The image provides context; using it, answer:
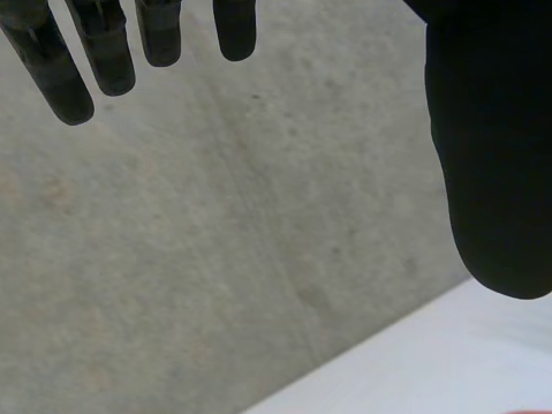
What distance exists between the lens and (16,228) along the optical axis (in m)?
0.586

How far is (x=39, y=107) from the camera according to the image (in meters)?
0.605

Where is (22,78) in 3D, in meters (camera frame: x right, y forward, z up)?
(-0.348, 0.600, 0.176)

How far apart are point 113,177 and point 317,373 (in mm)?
422

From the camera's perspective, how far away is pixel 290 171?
71.5cm

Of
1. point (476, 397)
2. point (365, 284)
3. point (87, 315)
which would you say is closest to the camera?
point (476, 397)

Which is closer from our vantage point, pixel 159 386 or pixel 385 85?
pixel 159 386

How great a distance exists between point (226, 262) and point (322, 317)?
17.9cm

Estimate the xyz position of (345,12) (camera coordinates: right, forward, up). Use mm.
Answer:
(113, 760, 321)

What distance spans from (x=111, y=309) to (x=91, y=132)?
9.91 inches

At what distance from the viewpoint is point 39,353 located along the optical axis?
58.6cm

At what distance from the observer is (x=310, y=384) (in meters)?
0.662

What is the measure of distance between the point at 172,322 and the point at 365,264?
0.322m

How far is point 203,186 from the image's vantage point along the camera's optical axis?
2.197 feet

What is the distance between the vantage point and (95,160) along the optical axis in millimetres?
623

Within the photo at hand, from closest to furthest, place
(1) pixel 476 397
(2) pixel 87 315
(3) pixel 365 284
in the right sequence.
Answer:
(1) pixel 476 397 < (2) pixel 87 315 < (3) pixel 365 284

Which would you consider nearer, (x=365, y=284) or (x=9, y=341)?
(x=9, y=341)

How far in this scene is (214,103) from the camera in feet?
2.241

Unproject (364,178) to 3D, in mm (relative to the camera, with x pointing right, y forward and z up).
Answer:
(144, 755, 47)

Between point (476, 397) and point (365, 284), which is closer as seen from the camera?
point (476, 397)

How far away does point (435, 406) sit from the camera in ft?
1.659

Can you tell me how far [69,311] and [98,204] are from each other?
15.3cm

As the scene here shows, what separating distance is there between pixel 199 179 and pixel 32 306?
290 mm
